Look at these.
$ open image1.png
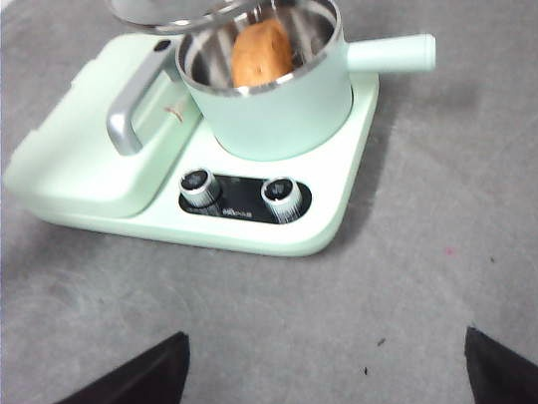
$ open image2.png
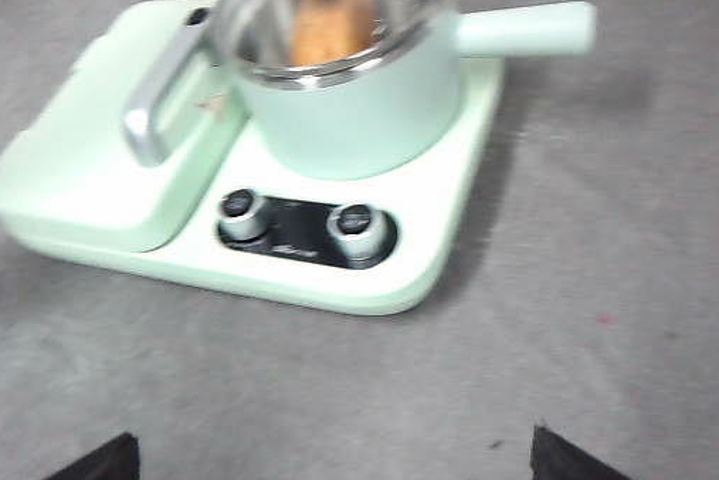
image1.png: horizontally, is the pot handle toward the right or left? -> right
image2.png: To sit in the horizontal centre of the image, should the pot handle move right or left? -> left
